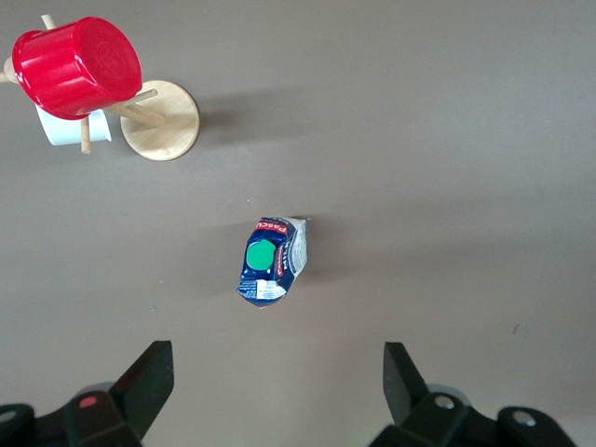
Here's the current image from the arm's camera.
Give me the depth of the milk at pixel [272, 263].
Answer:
About 41.5 centimetres from the camera.
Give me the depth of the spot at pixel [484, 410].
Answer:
About 64.1 centimetres from the camera.
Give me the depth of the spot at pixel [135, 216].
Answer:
About 60.7 centimetres from the camera.
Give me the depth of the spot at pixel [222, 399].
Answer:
About 65.4 centimetres from the camera.
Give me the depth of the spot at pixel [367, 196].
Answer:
About 59.0 centimetres from the camera.
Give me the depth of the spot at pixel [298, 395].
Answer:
About 64.8 centimetres from the camera.
